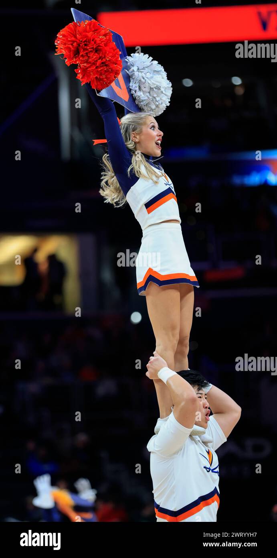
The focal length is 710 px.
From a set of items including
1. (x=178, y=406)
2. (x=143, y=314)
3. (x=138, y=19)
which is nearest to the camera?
(x=178, y=406)

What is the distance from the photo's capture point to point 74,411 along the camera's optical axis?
873cm

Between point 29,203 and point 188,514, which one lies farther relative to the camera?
point 29,203

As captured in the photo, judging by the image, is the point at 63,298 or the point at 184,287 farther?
the point at 63,298

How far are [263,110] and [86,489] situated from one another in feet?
23.0

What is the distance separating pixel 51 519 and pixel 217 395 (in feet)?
11.2

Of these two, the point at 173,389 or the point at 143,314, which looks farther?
the point at 143,314

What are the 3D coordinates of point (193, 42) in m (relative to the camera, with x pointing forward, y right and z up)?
(8.05, 0.62, 2.67)

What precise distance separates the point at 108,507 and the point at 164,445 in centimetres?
405

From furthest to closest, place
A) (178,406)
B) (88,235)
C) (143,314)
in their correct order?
1. (88,235)
2. (143,314)
3. (178,406)

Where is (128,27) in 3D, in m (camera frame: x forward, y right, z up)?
(7.45, -0.10, 2.62)

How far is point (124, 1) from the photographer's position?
10.9m

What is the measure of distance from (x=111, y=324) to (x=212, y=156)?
2868 millimetres

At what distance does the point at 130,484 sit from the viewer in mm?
8016

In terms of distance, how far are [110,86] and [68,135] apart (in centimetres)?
795

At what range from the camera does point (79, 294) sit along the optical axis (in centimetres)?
1188

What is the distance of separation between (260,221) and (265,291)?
100cm

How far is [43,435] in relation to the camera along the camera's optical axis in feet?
28.2

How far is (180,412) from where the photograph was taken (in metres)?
3.46

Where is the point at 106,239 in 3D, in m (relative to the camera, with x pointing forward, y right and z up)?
(11.82, -0.52, 0.65)

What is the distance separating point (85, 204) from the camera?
10.5 metres

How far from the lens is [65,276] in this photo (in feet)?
36.3

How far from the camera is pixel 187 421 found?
3.47m
